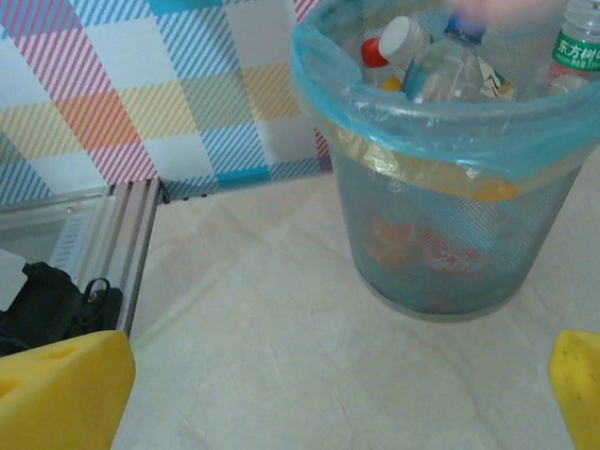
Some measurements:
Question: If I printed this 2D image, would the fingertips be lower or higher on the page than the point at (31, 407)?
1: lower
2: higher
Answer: 2: higher

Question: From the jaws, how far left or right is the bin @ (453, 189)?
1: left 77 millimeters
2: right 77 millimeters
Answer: 2: right 77 millimeters

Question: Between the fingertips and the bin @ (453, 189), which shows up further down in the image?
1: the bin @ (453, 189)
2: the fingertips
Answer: 2: the fingertips

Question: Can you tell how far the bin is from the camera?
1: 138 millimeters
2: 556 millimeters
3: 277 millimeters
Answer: 3: 277 millimeters

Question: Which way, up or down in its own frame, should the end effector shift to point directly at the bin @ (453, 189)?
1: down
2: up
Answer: 1: down

